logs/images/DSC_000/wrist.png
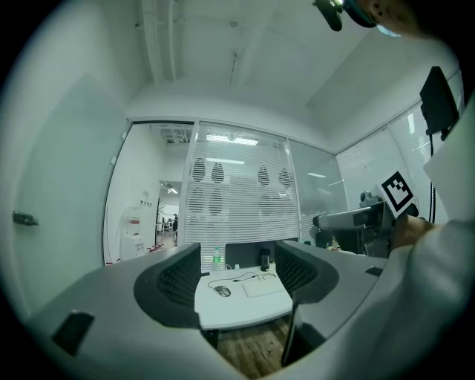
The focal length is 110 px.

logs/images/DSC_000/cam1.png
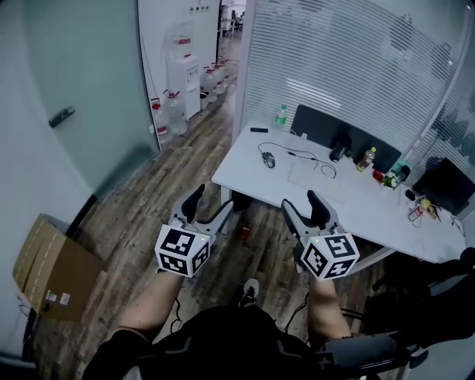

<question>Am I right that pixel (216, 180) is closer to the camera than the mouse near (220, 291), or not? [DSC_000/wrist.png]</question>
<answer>No</answer>
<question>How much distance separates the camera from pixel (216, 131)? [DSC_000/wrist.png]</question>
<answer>Around 125.7 centimetres.</answer>
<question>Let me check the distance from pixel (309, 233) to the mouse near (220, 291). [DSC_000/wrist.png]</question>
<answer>I get 118.7 centimetres.</answer>
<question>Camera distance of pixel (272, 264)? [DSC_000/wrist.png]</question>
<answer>I'd estimate 90.9 centimetres.</answer>
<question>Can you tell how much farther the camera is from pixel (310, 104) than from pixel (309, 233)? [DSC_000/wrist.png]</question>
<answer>Estimated 88.2 centimetres.</answer>
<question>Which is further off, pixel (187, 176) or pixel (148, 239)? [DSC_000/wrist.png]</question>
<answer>Pixel (148, 239) is deeper.</answer>
